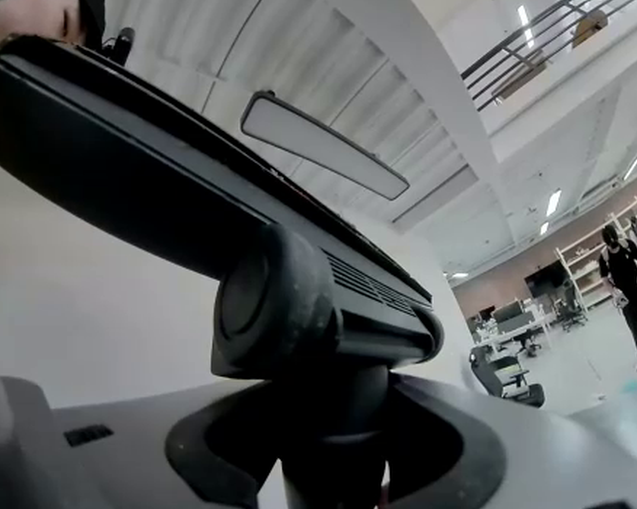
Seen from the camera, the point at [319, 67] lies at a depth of 38.6 inches.
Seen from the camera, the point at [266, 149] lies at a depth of 54.1 inches.
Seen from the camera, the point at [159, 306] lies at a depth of 31.1 inches.
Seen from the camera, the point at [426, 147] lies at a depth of 65.1 inches.
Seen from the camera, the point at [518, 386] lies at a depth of 65.0 inches.
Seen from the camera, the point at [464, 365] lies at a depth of 78.5 inches.
